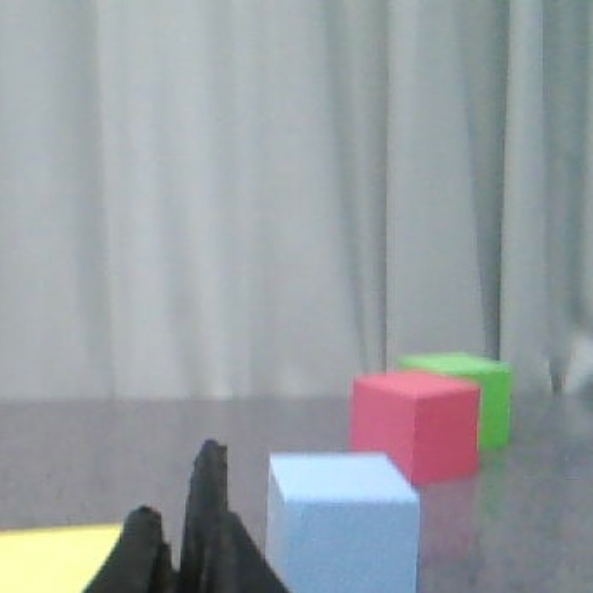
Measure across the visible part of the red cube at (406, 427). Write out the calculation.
Real size ≈ 8.2 cm
Opposite edges: (353, 426), (477, 429)
Size in pixels = sqrt((477 - 353)^2 + (429 - 426)^2) = 124 px
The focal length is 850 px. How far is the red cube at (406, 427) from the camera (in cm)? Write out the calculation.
Distance = focal length * real size / size in pixels = 850 * 8.2 / 124 = 56.2 cm
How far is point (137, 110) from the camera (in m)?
0.746
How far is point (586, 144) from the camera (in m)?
0.781
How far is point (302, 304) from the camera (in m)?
0.782
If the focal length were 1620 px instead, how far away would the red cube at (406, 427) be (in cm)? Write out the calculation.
Distance = focal length * real size / size in pixels = 1620 * 8.2 / 124 = 107.1 cm
